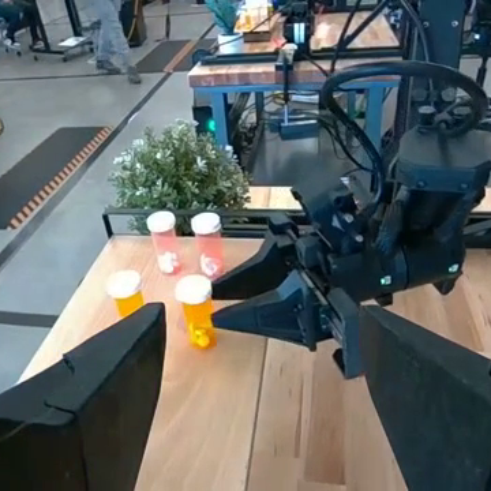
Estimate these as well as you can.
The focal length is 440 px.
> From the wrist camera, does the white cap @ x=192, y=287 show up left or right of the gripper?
left
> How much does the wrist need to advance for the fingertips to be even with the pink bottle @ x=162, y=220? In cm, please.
31.0
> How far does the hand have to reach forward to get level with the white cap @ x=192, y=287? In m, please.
0.211
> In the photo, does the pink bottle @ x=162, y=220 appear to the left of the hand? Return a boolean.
True
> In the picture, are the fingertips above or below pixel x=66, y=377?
Above
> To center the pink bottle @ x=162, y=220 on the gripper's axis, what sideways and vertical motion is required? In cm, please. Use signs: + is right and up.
[-7.6, -6.3]
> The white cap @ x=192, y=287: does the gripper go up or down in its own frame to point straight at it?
down
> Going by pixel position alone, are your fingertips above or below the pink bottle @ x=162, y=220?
Below
